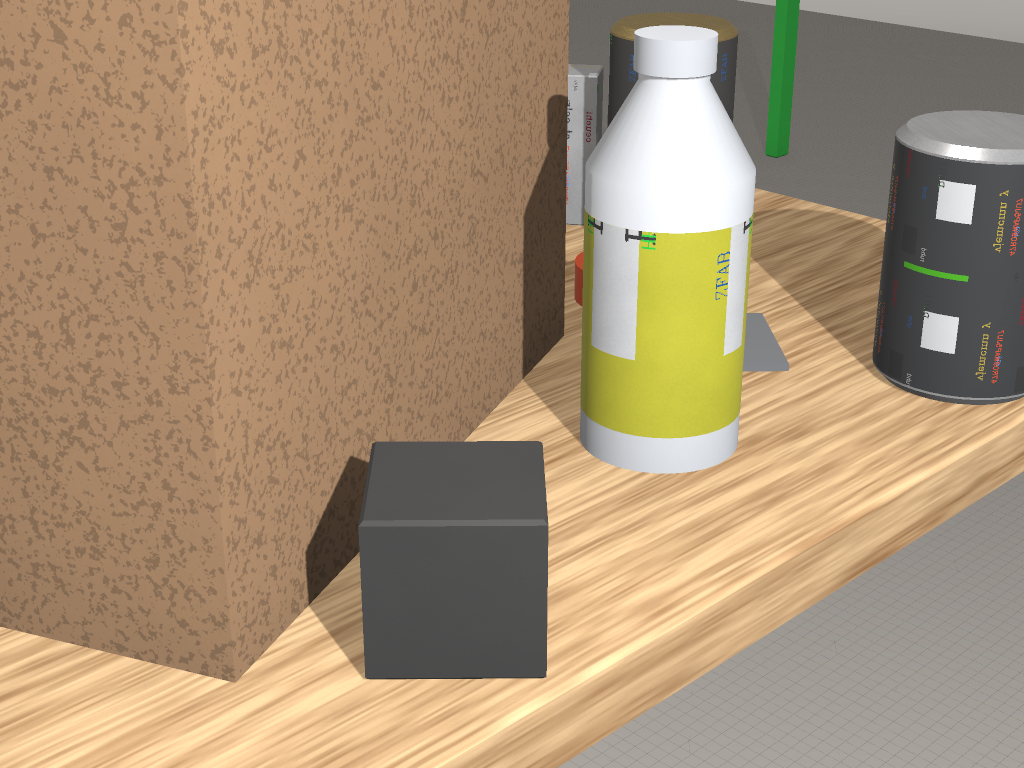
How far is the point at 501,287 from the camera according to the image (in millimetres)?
618

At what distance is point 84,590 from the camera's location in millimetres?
459

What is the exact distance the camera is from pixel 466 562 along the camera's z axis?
43.5cm

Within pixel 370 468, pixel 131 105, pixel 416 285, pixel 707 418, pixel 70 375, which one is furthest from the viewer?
pixel 707 418

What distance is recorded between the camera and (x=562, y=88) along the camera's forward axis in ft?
2.144

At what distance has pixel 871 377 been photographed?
2.172 ft

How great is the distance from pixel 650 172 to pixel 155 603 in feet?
0.741

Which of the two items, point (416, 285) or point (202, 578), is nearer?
point (202, 578)

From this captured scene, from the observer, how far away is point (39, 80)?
0.394 metres

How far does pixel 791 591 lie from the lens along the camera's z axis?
20.82 inches

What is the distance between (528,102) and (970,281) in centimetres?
19.4

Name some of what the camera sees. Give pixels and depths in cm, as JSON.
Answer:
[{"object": "cube", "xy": [454, 560], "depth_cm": 43.5}]

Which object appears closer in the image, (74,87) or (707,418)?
(74,87)

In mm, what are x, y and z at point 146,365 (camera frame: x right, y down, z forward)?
(-101, -5, 417)

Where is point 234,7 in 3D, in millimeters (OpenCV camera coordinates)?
(-73, -99, 396)

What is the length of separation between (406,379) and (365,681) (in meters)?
0.126

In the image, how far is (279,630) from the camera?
47.3 centimetres

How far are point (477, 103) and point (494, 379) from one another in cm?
12.0
